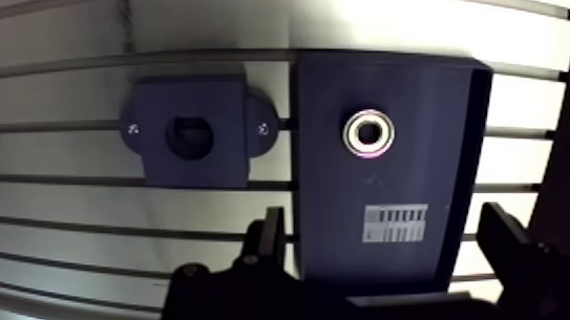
Prompt: If a zoomed-in crop is centered on the housing and I want it on the bearing instead, which way do I slide the crop, right or left?
Response: Right.

Prompt: Which half of the photo, right or left, would you crop off to get rid of the bearing?
Response: Right.

